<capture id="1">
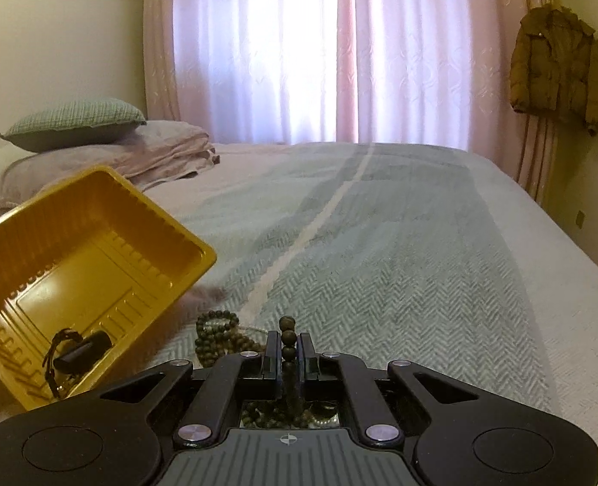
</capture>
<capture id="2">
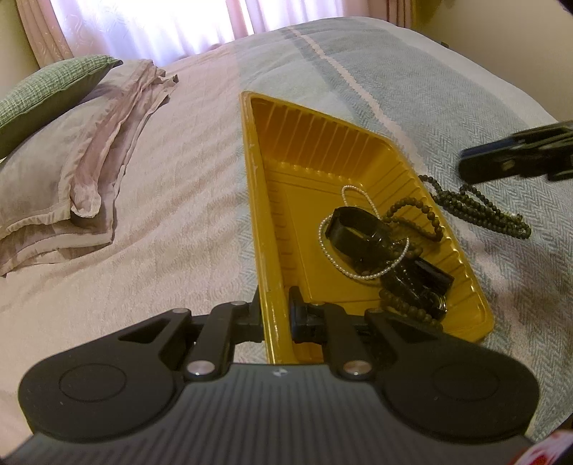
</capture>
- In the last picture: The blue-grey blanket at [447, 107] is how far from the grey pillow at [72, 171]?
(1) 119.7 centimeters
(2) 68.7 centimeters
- (2)
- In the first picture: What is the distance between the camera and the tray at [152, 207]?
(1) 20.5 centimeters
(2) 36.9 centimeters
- (2)
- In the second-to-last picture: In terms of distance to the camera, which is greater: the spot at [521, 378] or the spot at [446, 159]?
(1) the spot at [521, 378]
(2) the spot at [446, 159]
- (2)
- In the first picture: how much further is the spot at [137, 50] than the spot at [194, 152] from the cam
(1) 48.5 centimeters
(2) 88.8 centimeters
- (2)
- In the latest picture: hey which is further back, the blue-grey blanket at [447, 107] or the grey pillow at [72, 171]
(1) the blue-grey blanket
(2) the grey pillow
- (1)
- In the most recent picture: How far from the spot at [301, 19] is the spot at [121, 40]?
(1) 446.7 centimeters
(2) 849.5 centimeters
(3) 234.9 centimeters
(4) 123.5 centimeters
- (4)
